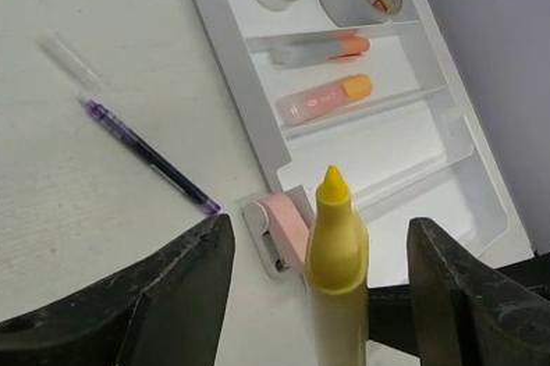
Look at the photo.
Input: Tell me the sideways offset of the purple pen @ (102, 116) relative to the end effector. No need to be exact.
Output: 15cm to the left
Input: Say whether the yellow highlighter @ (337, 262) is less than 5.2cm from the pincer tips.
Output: yes
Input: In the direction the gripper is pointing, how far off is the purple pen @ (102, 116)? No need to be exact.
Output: about 17cm
